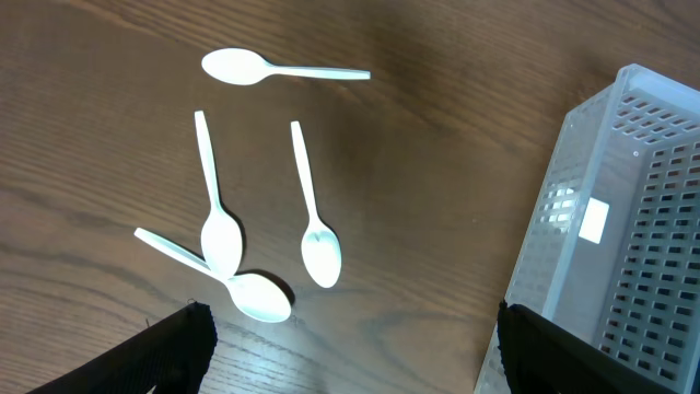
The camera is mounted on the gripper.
Would the hand remain short of the white spoon handle located at <200, 122> following a 20 inches forward move along its axis? Return a boolean. false
gap between jaw tips and the slim white plastic spoon located at <258, 297>? Tell me briefly. About 10.4 inches straight-line.
For the white spoon handle located at <200, 122>, what's the left/right correction for the gripper? Tell me briefly. Approximately 6.1 inches left.
